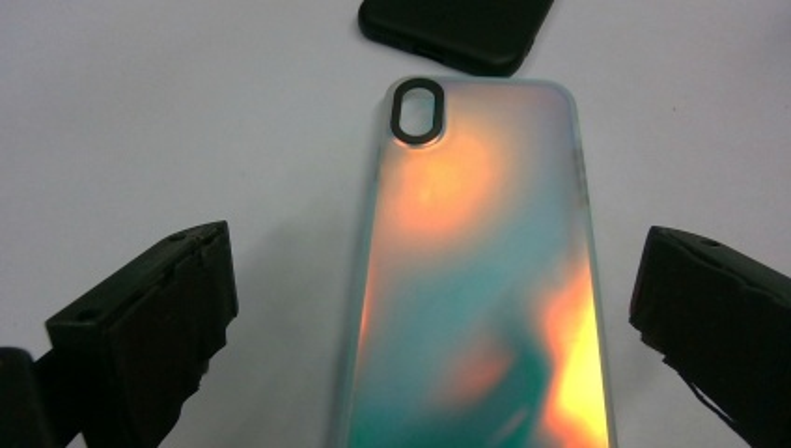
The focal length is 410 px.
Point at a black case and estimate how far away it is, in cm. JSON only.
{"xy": [472, 34], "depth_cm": 17.1}
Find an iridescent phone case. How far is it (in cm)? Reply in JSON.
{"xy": [476, 376], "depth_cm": 11.6}
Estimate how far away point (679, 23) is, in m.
0.184
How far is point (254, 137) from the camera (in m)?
0.163
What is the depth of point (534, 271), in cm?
12.9
